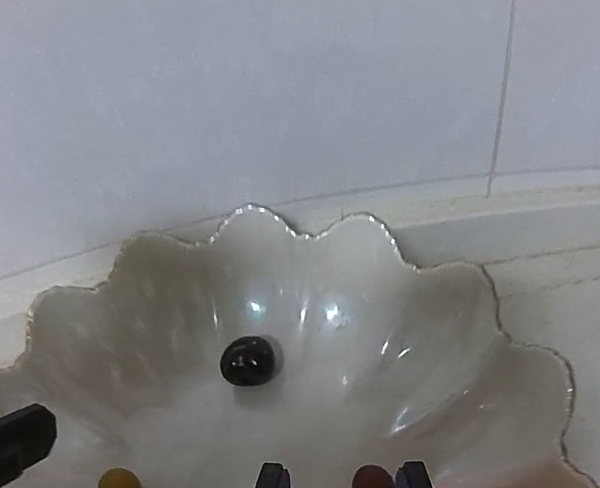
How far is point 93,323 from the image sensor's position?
0.816 feet

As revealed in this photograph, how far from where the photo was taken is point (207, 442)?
235mm

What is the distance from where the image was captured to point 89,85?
0.22 metres

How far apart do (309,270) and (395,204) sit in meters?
0.07

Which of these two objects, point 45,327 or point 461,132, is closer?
point 45,327

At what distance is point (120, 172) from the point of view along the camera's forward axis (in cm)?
25.2

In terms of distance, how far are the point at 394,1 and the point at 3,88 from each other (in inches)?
7.66

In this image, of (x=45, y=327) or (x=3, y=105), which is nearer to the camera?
(x=3, y=105)

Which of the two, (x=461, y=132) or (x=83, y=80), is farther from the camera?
(x=461, y=132)

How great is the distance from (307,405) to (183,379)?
0.238ft

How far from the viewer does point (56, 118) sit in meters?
0.22

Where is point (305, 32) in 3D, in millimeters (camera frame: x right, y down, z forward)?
(1, -103, 219)

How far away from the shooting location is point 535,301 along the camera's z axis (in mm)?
289

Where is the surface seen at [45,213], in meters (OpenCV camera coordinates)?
(-0.149, -0.024, 0.257)

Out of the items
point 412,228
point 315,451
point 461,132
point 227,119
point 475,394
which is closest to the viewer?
point 475,394

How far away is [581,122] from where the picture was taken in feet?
0.88

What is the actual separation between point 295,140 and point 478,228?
0.13m

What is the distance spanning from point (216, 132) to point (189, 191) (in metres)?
0.04

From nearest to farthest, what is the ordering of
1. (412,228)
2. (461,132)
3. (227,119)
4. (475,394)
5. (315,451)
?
(475,394) < (315,451) < (227,119) < (461,132) < (412,228)

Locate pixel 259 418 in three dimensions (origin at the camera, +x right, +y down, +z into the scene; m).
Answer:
(-0.022, 0.091, 0.242)

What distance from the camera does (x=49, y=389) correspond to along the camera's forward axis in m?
0.23

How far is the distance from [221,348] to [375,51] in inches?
7.05

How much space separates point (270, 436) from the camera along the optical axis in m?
0.23
